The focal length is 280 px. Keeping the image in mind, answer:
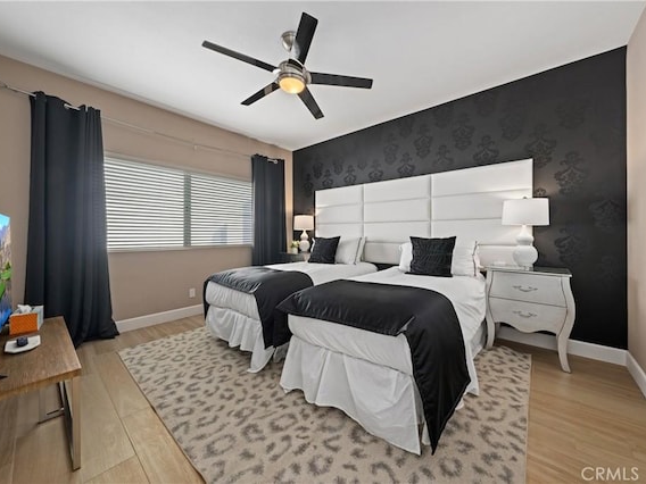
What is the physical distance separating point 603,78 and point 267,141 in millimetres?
4140

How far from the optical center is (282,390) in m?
2.02

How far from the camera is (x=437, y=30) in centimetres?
217

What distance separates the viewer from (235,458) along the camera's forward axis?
56.1 inches

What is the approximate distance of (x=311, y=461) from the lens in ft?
4.54

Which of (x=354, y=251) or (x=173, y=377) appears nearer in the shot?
(x=173, y=377)

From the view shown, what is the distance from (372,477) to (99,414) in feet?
5.67

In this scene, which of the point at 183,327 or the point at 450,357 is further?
the point at 183,327

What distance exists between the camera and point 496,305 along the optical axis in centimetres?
248

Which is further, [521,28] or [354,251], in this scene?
[354,251]

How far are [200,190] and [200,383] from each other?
108 inches

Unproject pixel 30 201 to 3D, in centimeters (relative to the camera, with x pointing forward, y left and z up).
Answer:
(268, 275, 38)

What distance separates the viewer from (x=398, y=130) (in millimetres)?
3782

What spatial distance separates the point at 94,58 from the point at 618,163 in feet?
15.5

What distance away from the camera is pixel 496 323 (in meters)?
2.75

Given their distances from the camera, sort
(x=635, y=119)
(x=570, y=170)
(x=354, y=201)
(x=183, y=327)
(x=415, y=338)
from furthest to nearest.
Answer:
(x=354, y=201)
(x=183, y=327)
(x=570, y=170)
(x=635, y=119)
(x=415, y=338)

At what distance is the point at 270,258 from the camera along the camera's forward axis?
476cm

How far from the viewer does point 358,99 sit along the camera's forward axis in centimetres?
332

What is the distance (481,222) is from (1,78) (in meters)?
4.78

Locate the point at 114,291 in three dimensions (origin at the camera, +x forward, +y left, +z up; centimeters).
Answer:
(326, 239, -57)

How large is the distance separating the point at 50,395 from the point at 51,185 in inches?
76.0

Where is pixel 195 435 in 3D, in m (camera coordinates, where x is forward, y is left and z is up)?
(1.59, 0.72, -1.10)

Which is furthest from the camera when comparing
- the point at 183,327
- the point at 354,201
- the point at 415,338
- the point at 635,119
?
the point at 354,201
